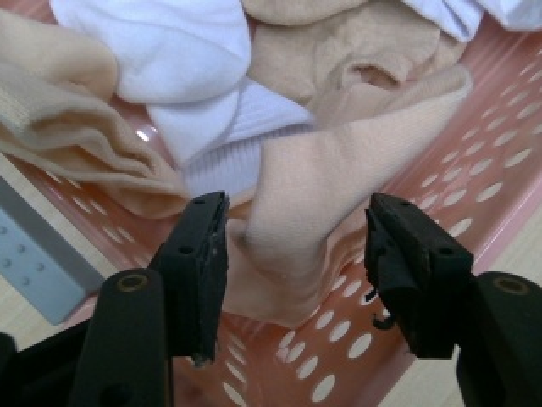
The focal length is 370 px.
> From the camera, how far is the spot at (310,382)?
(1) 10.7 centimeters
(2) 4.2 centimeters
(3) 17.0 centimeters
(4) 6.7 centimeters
(1)
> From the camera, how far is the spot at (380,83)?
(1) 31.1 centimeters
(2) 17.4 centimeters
(2)
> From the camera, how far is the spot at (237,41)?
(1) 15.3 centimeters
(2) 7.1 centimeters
(1)
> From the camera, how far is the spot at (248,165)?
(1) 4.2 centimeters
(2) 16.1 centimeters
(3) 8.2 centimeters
(2)
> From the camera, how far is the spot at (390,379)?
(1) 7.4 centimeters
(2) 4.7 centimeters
(1)
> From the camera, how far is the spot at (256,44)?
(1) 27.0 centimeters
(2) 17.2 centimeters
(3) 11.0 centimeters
(2)
